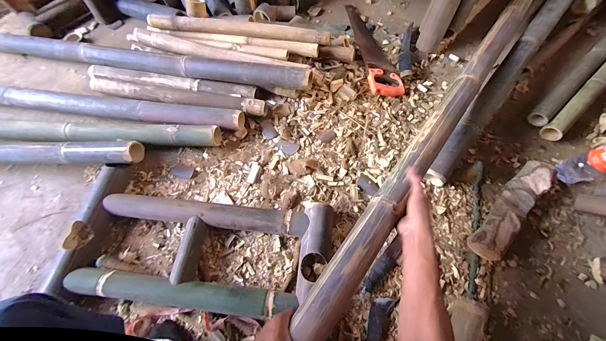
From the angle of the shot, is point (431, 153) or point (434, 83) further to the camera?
point (434, 83)

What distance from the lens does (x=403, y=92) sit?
34.74 inches

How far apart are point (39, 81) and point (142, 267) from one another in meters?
0.945

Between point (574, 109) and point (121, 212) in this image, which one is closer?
point (121, 212)

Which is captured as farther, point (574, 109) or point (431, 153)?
point (574, 109)

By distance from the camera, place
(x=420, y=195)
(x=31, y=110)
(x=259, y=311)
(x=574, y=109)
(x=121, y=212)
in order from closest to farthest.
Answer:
(x=420, y=195) → (x=259, y=311) → (x=121, y=212) → (x=574, y=109) → (x=31, y=110)

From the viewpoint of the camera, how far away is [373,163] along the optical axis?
31.59 inches

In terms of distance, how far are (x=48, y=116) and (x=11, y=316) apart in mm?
831

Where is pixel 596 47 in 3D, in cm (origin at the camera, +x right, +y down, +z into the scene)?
(102.5, -43.1, 90.3)

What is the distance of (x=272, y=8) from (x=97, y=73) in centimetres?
68.9

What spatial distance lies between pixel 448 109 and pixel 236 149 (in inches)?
24.57

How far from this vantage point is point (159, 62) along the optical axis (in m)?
0.907

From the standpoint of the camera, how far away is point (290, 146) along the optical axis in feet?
2.742

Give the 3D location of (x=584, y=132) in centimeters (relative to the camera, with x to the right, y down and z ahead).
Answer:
(89.0, -12.1, 81.8)

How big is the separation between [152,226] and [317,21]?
37.91 inches

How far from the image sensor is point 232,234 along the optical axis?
73.4 cm

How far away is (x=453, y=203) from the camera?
2.445 ft

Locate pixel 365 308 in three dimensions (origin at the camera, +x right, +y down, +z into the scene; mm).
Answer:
(157, 346, 650)

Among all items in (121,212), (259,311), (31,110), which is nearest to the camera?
(259,311)

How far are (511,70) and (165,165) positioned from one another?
1124mm

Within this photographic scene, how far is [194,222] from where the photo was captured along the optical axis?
27.09 inches

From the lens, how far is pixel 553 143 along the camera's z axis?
823 mm

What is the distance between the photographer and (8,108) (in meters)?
0.940
